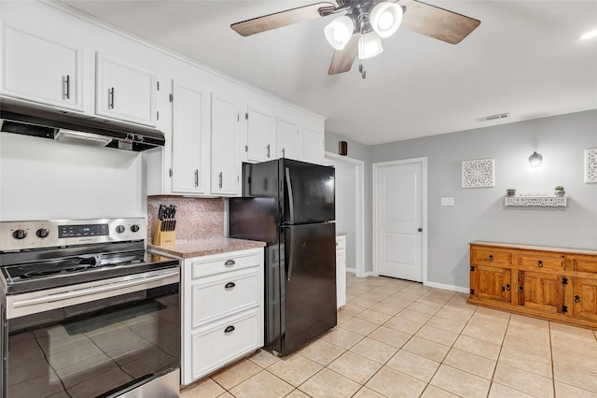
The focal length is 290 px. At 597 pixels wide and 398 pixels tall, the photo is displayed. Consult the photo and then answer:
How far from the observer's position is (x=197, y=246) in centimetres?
227

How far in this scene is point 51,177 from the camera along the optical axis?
1864 millimetres

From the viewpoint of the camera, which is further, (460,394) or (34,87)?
(460,394)

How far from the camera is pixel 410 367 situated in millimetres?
2281

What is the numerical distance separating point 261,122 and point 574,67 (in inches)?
108

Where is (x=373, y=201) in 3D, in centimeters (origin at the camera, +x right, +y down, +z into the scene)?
(137, 4, 520)

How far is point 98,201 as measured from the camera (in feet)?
6.79

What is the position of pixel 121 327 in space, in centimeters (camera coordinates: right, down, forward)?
(-103, 74, 166)

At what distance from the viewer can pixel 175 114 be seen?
2.23 m

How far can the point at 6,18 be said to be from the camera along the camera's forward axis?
60.6 inches

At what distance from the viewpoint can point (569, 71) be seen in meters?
2.46

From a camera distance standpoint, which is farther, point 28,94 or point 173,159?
point 173,159

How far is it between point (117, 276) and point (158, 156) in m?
0.96

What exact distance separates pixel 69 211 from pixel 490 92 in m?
3.81

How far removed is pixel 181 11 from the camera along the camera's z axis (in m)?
1.75

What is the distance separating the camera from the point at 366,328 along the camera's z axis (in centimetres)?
301

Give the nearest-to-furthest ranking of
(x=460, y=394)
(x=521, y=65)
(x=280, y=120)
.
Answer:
(x=460, y=394)
(x=521, y=65)
(x=280, y=120)

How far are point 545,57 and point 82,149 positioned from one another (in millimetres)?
3530

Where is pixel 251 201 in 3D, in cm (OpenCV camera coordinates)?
(-44, 2, 267)

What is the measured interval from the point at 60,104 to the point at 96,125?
0.27m

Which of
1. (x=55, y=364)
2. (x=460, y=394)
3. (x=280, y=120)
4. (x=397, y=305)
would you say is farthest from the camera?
(x=397, y=305)

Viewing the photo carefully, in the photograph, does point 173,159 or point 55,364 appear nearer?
point 55,364

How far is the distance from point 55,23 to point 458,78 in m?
3.03
